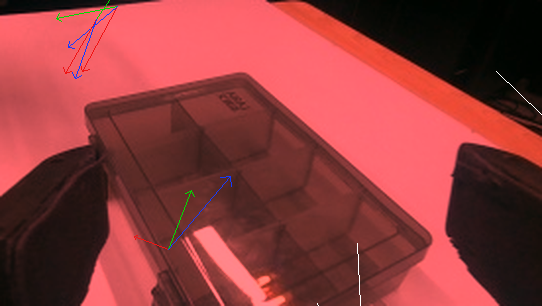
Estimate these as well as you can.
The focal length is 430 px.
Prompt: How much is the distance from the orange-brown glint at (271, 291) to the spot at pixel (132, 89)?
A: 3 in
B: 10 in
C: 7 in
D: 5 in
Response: B: 10 in

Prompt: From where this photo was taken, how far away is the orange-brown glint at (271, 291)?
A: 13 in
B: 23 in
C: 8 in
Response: C: 8 in

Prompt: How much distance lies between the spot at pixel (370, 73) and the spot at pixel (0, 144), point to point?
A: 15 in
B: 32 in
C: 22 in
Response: A: 15 in

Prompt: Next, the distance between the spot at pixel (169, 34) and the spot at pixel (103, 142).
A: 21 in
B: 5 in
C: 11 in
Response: C: 11 in

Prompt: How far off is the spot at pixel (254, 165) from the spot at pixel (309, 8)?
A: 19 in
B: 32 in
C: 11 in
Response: A: 19 in

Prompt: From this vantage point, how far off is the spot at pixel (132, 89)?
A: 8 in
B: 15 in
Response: B: 15 in

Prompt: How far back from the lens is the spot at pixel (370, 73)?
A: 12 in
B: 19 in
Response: B: 19 in

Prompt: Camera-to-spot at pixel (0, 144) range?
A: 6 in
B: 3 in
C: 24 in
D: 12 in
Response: D: 12 in

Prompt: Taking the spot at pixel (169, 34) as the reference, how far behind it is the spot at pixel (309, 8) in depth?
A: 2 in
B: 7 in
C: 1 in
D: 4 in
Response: B: 7 in

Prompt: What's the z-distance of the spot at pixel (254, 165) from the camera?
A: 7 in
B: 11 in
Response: B: 11 in

